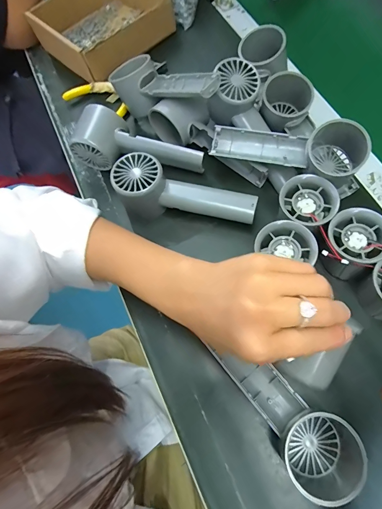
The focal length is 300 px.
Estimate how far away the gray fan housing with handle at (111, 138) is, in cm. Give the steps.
Edges: (80, 115), (201, 173)
True size: about 15.7 cm
Size in the image = sqrt((201 - 80)^2 + (173 - 115)^2) = 134 px
Distance from the camera = focal length * true size / size in the image = 300 * 15.7 / 134 = 35.1 cm
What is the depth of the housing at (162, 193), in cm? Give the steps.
Edges: (111, 168), (252, 223)
True size: about 16.7 cm
Size in the image = sqrt((252 - 111)^2 + (223 - 168)^2) = 151 px
Distance from the camera = focal length * true size / size in the image = 300 * 16.7 / 151 = 33.2 cm
